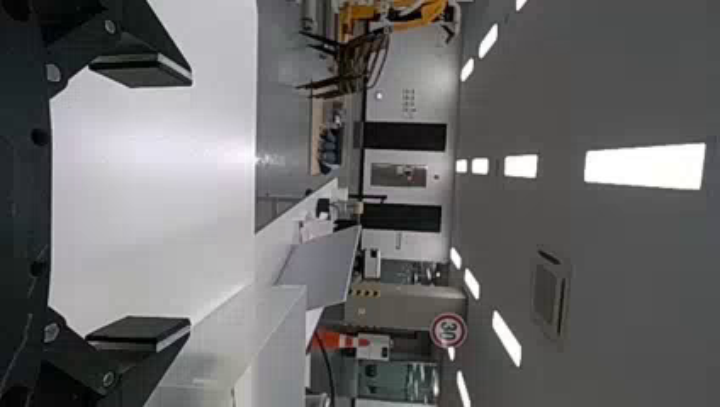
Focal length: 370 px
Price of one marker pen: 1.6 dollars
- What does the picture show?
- A sideways view of a large indoor workspace with a white tabletop between two black gripper fingers, and ceiling lights, doors, an orange cone and a round sign in the background.
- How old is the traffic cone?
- The photo can't show how old the cone is.
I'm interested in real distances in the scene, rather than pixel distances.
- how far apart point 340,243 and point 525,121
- 473 cm
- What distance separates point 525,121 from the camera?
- 505 cm
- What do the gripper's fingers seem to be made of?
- They look like black plastic or metal, with dark pads at the tips.
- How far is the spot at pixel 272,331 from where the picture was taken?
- 39 cm
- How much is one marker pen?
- One marker pen costs 1.6 dollars.
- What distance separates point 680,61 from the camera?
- 229 cm
